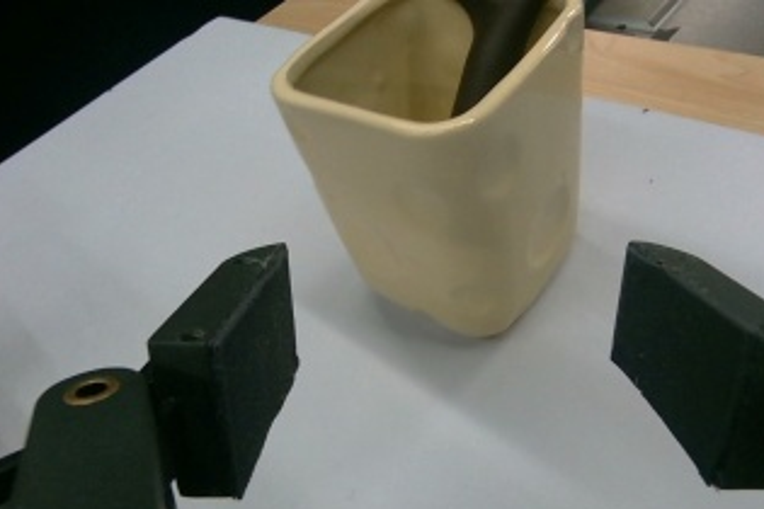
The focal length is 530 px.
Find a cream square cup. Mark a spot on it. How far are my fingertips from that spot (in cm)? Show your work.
Where the fingertips would meet: pixel (460, 321), depth ~ 11.2 cm
Cream square cup: pixel (449, 190), depth ~ 15.2 cm
Forward = object depth - fingertip depth = 15.2 - 11.2 = 4.0 cm
Right of the fingertips ~ 0.0 cm
Down from the fingertips ~ -3.5 cm
Total distance = sqrt(forward**2 + right**2 + down**2) = sqrt(4.0**2 + 0.0**2 + (-3.5)**2) = 5.3 cm
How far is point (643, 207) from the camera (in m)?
0.251
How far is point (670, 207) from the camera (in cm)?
24.8
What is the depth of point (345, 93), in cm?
19.9
